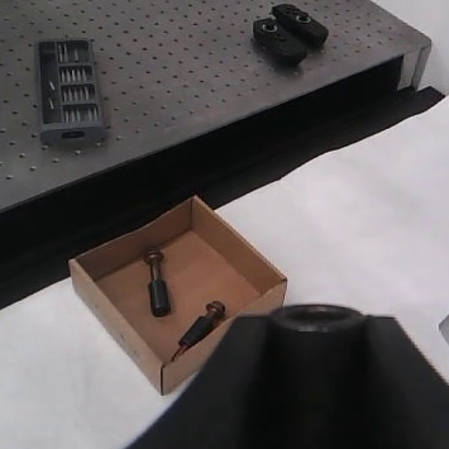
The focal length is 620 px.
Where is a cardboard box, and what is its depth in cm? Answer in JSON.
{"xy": [211, 264], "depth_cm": 66.8}
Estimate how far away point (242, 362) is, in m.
0.095
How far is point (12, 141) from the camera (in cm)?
67.8
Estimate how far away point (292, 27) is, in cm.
90.2
